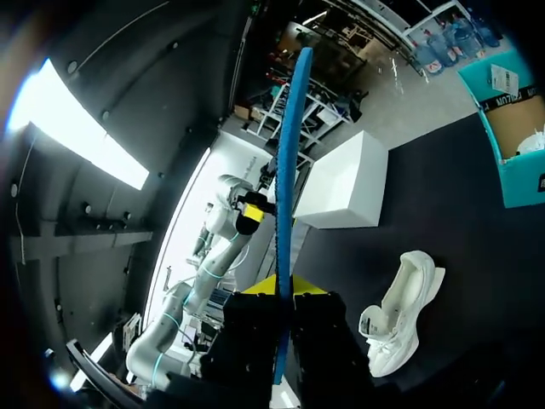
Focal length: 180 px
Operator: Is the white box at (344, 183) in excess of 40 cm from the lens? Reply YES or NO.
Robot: YES
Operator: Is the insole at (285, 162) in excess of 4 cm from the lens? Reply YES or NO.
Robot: YES
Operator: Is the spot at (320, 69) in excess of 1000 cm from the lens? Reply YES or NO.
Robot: NO
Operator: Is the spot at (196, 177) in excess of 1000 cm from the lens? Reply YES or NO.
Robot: NO
